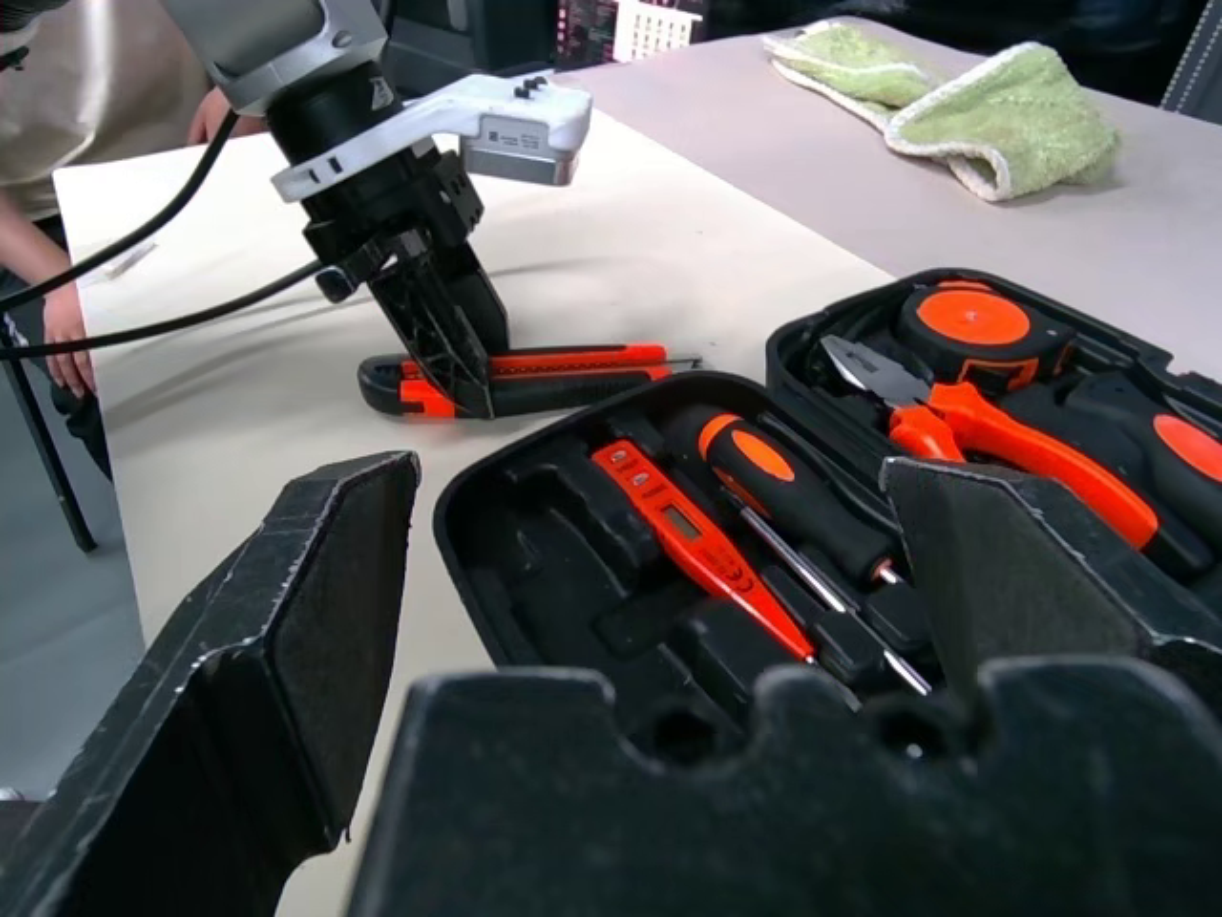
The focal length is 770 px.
What's the depth to the black-and-orange screwdriver @ column 795, row 497? ~25.6 cm
How far does the slim orange tester screwdriver @ column 699, row 547 sit from the black-and-orange screwdriver @ column 795, row 497? ~3.8 cm
From where this photo was taken, how far away is the slim orange tester screwdriver @ column 699, row 547? ~24.4 cm
How wide does the hand have to open to take the slim orange tester screwdriver @ column 699, row 547? ~1.8 cm
